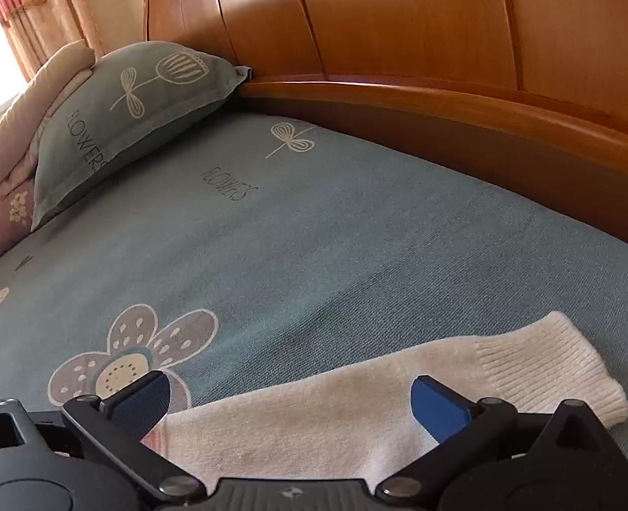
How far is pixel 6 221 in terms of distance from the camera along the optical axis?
55.8cm

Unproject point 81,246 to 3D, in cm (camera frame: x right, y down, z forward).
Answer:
(-29.3, -1.8, 41.6)

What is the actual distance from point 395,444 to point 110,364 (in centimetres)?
20.7

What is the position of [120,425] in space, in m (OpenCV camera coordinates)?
(-0.053, 0.046, 0.087)

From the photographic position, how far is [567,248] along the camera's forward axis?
0.19 meters

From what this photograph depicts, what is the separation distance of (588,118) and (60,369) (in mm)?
419

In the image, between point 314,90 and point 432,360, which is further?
point 314,90

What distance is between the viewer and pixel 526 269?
19.0cm

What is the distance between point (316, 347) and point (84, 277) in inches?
11.50

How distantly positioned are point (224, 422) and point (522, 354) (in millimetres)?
139

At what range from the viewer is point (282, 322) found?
0.21 m

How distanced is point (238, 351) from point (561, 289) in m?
0.18

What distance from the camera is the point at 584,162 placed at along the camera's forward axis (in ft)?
0.62

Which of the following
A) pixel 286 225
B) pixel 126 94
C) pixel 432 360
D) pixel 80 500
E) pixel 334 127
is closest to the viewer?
pixel 80 500

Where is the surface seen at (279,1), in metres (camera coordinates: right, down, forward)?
(-0.038, -0.322, 0.400)

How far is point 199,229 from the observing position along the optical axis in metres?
0.34

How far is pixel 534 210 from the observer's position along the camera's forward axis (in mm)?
228

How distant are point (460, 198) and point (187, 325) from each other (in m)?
0.21

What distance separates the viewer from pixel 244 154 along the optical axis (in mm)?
458

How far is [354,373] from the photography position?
0.537ft

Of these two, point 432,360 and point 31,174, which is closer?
point 432,360

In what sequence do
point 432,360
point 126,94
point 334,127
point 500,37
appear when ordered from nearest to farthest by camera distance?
point 432,360 < point 500,37 < point 334,127 < point 126,94

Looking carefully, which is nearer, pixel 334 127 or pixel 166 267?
pixel 166 267
